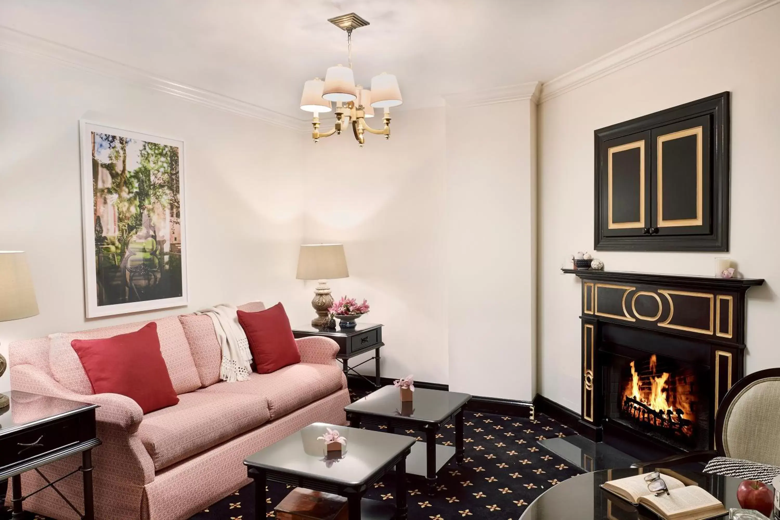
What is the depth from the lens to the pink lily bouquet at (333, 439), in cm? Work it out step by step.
Edges: (324, 433), (342, 450)
Real size parallel to the image plane ~ 11.9 cm
Size in the image = sqrt((342 - 324)**2 + (450 - 433)**2) = 25 px
Focal length ~ 530 px
Depth = focal length * real size / size in the image = 530 * 11.9 / 25 = 252.3 cm
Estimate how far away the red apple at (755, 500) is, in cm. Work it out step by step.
Edges: (736, 491), (773, 503)
Real size parallel to the image plane ~ 10.8 cm
Size in the image = sqrt((773 - 736)**2 + (503 - 491)**2) = 39 px
Depth = focal length * real size / size in the image = 530 * 10.8 / 39 = 146.8 cm
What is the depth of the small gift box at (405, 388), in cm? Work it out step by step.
Edges: (409, 375), (409, 402)
Real size parallel to the image plane ~ 17.0 cm
Size in the image = 402 - 375 = 27 px
Depth = focal length * real size / size in the image = 530 * 17.0 / 27 = 333.7 cm
